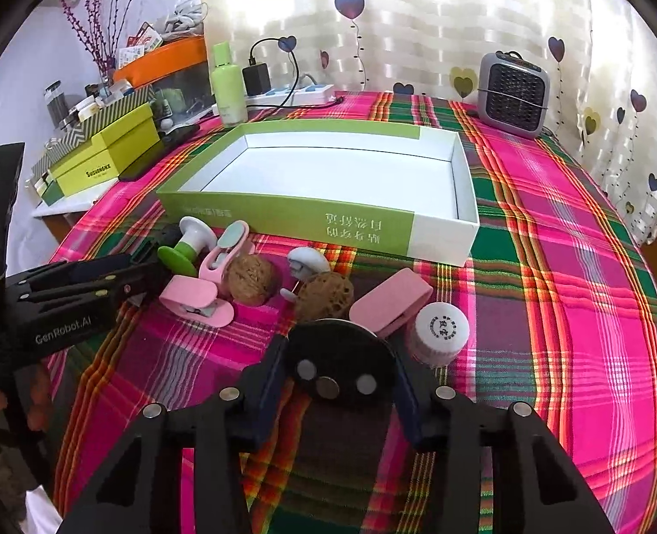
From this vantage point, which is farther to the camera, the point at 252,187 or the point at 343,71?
the point at 343,71

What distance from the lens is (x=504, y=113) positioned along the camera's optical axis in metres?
0.294

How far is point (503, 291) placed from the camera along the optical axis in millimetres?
137

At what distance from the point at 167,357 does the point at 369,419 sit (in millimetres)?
115

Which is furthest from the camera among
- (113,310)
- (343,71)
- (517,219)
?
(343,71)

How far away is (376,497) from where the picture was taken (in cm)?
7.8

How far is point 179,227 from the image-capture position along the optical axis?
0.166m

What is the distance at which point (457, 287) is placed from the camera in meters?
0.143

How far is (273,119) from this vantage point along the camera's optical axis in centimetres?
37.2

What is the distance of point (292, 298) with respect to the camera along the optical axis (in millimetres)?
140

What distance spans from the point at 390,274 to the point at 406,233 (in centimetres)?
2.6

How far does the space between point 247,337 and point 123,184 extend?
0.374 metres

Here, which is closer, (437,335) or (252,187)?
(437,335)

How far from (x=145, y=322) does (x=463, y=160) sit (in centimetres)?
25.9

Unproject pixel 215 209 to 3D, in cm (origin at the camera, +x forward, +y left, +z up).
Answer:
(18.3, 8.4, 4.3)

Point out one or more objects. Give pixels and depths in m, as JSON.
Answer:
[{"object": "small grey heater", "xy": [512, 99], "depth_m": 0.271}, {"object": "black round disc", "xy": [336, 356], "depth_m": 0.100}, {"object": "white cap", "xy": [438, 328], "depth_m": 0.109}, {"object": "pink case", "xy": [392, 303], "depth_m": 0.117}]

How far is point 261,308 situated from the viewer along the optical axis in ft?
0.483

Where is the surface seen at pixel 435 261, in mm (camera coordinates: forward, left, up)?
(155, -65, 4)
